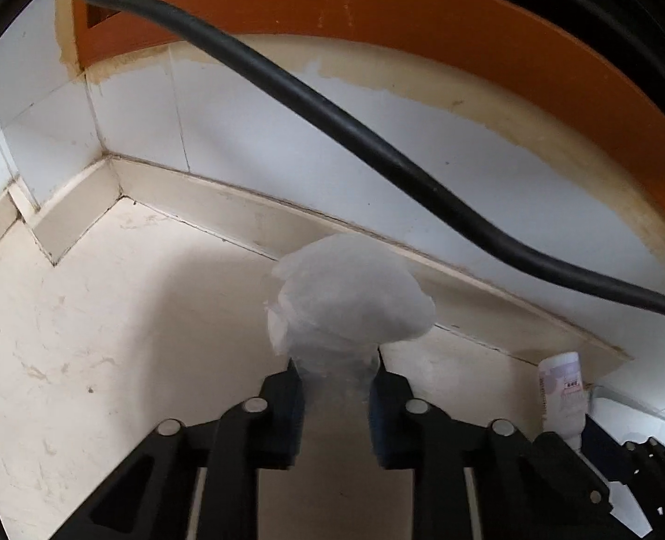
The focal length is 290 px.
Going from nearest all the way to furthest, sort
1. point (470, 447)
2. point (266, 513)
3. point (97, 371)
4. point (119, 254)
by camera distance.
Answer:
point (470, 447) < point (266, 513) < point (97, 371) < point (119, 254)

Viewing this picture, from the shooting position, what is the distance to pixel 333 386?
10.6cm

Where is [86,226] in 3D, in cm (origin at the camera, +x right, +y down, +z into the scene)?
(-18.5, -3.5, 15.6)

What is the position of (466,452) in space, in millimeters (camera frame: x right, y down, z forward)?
(37, 50, 61)

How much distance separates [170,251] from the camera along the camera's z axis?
168 mm

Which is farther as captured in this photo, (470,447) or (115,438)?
(115,438)

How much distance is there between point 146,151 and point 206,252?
0.074 metres

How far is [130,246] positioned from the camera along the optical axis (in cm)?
16.7

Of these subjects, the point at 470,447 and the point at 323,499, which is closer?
the point at 470,447

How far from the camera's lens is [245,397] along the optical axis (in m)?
0.121

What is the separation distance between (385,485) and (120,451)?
0.130 metres

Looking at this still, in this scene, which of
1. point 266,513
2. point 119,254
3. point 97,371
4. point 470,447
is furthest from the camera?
point 119,254

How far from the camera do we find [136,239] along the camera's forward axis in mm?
171

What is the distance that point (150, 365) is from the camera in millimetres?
122

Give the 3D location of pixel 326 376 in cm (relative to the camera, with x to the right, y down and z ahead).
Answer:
(-0.2, 4.1, 10.5)

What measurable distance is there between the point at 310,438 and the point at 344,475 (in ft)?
0.077

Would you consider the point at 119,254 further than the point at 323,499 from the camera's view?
Yes

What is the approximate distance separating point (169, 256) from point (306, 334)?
11.9 centimetres

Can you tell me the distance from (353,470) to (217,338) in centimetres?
9.3

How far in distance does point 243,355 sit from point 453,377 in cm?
10.8

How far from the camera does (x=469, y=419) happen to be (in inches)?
4.69

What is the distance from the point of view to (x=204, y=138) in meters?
0.107

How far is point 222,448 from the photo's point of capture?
59mm
